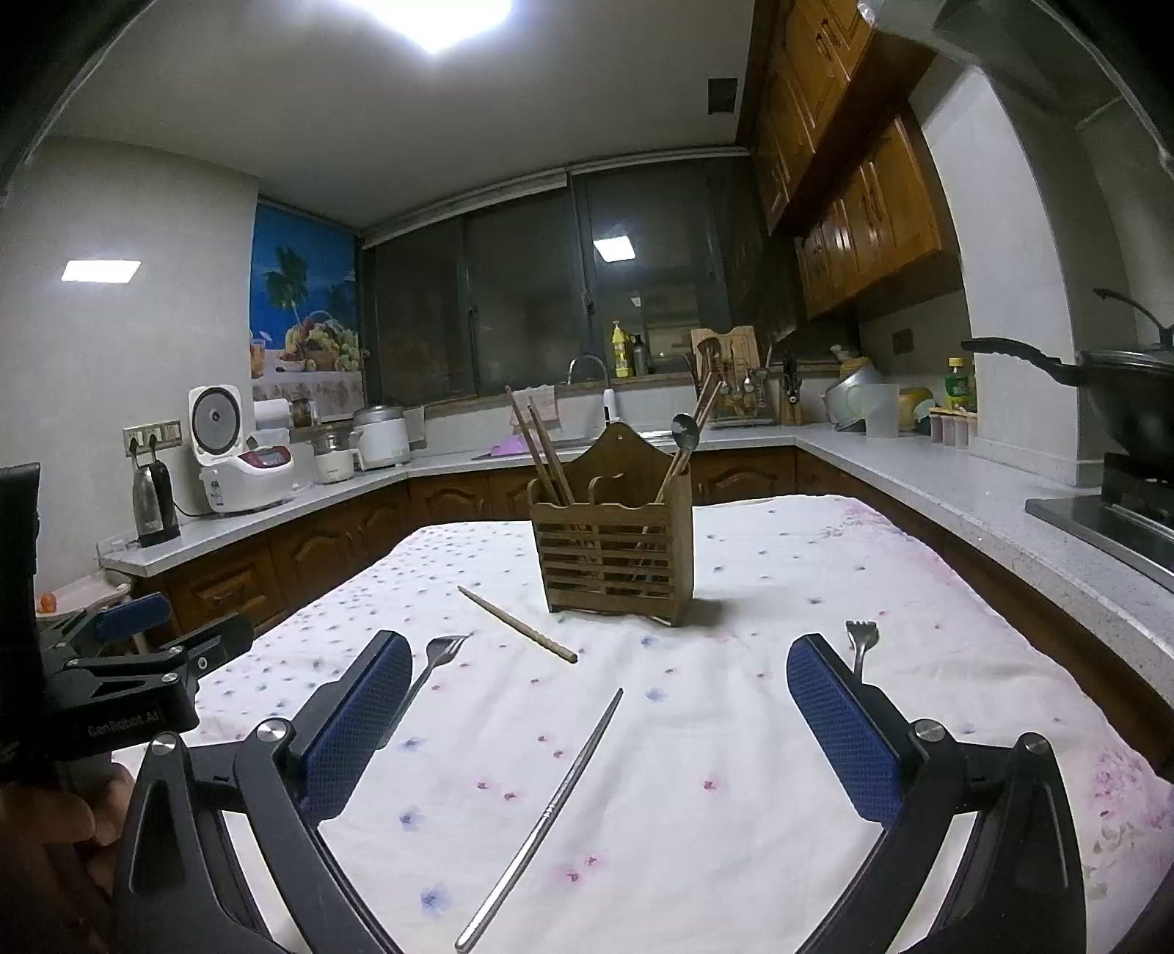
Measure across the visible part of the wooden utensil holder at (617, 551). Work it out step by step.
Real span ≈ 18.9 cm
Edge pixels: (608, 426), (612, 613)
Span in the image = sqrt((612 - 608)^2 + (613 - 426)^2) = 187 px
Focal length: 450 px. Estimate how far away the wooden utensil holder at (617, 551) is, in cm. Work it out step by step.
Distance from the camera = focal length * real span / span in the image = 450 * 18.9 / 187 = 45.5 cm
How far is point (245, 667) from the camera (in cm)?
35.2
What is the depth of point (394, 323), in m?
2.314
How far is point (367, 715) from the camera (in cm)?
7.9
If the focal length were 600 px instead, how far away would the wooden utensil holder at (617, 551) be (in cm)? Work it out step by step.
Distance from the camera = focal length * real span / span in the image = 600 * 18.9 / 187 = 60.6 cm
